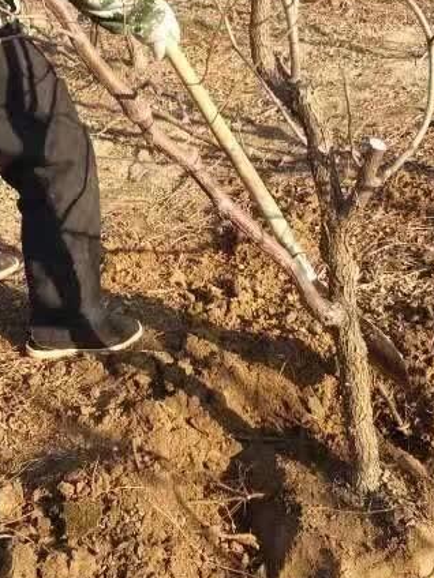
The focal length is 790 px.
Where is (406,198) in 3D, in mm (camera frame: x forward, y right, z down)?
(3057, 730, -353)

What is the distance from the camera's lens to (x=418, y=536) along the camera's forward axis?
2.00 m

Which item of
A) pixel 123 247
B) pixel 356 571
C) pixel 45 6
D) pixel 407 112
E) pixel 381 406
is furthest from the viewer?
pixel 407 112

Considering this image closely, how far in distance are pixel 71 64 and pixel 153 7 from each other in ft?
9.04

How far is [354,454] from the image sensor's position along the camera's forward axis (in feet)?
6.79

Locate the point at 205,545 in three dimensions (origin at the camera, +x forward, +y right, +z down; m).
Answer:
(2.07, -0.03, 0.65)

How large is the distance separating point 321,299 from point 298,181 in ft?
4.96

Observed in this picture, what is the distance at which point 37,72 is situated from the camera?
81.1 inches

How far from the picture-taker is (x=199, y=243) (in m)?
2.97

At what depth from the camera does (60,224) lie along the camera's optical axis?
7.39 ft

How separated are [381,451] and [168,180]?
161 centimetres

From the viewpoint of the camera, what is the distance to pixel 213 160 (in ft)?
11.5

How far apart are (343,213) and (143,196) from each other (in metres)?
1.61

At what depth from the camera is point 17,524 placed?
2.09 metres

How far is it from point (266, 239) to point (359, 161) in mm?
269

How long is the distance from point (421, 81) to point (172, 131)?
53.3 inches

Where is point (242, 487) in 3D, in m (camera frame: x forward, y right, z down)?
(2.20, 0.07, 0.54)

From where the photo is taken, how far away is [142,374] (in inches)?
94.5

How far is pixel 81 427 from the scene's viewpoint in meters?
2.30

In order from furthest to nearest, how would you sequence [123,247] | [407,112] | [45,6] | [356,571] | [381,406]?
[407,112] → [123,247] → [381,406] → [356,571] → [45,6]

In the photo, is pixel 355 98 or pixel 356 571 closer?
pixel 356 571

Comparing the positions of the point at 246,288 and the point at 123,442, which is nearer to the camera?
the point at 123,442

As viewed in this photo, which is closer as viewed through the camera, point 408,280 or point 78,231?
point 78,231
